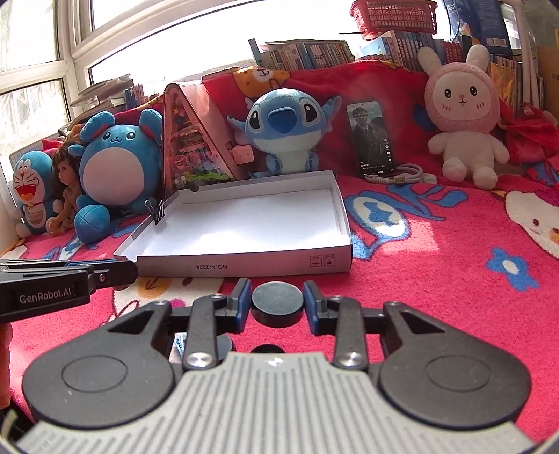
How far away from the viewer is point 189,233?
1.270 feet

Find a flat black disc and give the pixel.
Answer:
(277,305)

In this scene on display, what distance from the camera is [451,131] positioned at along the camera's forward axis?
1.309ft

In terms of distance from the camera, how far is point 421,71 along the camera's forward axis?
44.2 centimetres

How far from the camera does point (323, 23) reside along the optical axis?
557mm

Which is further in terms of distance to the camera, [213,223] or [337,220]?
[213,223]

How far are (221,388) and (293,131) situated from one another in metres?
0.418

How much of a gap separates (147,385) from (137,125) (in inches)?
22.72

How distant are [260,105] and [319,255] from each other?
295mm

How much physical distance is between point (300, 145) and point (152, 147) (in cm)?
30.5

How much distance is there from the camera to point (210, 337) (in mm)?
67

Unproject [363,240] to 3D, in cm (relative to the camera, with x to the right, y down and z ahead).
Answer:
(10.8, 2.3, 30.7)

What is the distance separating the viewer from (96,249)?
0.388m

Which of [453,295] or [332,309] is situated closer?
[332,309]

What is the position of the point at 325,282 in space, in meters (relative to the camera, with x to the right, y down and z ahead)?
(0.051, 0.062, 0.259)

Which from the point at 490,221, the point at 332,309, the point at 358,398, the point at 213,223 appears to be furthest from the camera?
the point at 213,223

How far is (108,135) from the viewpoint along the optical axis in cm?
44.5

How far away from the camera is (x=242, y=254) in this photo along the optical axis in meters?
0.265
